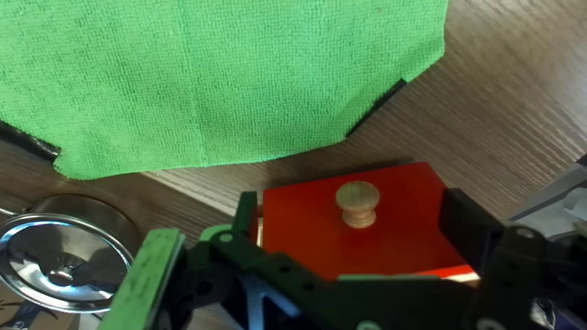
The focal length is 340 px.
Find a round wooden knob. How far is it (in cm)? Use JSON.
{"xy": [358, 204], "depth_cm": 17.4}
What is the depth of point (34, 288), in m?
0.239
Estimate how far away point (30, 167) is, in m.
0.230
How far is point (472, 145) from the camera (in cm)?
23.7
